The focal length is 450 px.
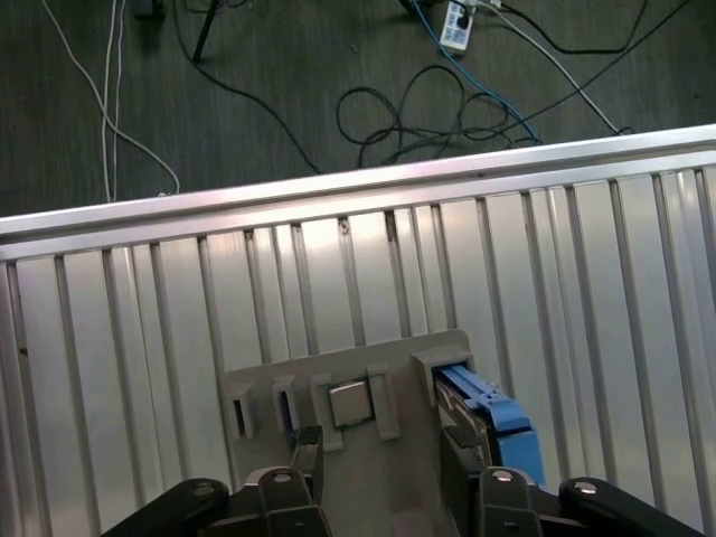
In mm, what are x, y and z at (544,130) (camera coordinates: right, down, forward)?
(537, -407, 1254)

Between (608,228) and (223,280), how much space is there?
1.103 feet

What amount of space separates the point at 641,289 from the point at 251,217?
345mm

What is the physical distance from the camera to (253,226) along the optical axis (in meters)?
0.377

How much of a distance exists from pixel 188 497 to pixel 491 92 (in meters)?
1.347

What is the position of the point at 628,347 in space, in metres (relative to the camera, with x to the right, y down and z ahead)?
(0.239, 0.064, 0.385)

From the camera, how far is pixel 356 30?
48.59 inches

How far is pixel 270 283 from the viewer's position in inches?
14.78

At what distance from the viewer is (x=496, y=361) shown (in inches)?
14.96

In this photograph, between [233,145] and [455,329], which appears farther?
[233,145]

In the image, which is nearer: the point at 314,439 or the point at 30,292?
the point at 314,439

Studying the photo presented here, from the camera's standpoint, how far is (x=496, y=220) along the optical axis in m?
0.383

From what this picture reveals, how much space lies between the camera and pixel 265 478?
0.364ft

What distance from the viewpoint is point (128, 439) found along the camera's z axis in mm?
368

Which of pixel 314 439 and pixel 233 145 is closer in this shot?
pixel 314 439

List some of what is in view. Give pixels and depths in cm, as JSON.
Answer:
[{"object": "white power strip", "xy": [455, 17], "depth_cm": 122.4}]

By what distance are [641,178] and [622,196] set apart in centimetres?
2.4

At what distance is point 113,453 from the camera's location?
36.7 cm
